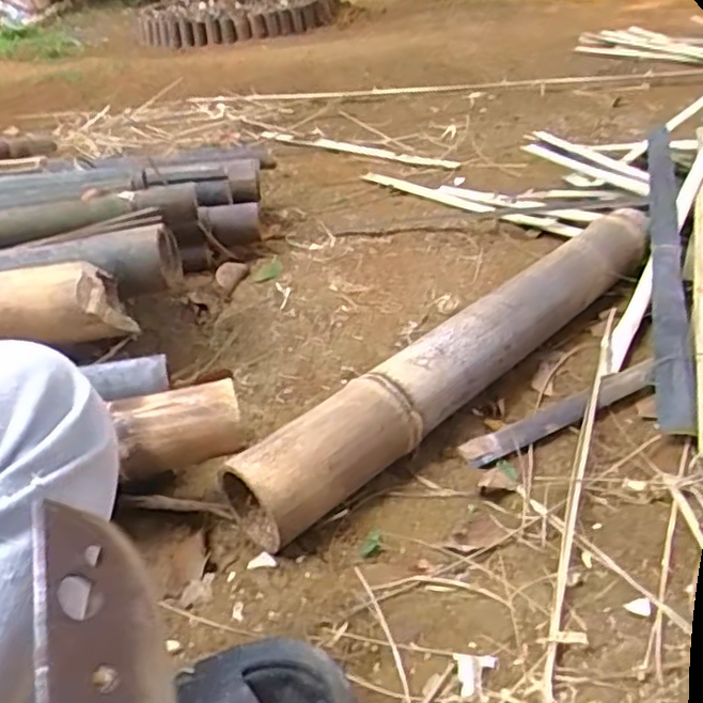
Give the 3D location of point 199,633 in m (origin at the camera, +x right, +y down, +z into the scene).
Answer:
(-0.126, 0.233, 0.579)

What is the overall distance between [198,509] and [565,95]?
7.103 feet

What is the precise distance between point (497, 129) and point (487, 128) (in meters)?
0.054

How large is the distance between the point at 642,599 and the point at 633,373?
0.312 meters

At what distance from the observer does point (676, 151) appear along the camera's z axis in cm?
140.3

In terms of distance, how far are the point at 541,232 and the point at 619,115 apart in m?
1.047

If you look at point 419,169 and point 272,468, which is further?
point 419,169

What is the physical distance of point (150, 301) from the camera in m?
1.113

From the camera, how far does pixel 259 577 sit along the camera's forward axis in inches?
24.46

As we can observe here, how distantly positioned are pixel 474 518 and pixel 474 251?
0.679m

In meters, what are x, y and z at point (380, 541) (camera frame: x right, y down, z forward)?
(0.027, 0.174, 0.641)

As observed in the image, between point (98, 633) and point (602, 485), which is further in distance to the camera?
point (602, 485)

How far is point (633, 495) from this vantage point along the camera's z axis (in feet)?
2.175

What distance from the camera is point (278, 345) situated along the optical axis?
101.7 centimetres

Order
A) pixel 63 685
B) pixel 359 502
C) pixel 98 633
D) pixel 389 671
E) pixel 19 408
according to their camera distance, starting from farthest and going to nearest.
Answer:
pixel 359 502 → pixel 389 671 → pixel 19 408 → pixel 98 633 → pixel 63 685

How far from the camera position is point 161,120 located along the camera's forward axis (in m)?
2.532

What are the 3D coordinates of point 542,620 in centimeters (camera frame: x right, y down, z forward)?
(14.8, 20.9, 54.3)

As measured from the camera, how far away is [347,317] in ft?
3.476

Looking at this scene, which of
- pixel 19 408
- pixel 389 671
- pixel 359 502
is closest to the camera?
pixel 19 408

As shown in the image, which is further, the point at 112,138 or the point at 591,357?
the point at 112,138

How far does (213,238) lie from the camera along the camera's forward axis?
4.064 feet

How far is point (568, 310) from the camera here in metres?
0.917

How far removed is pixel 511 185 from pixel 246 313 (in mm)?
838
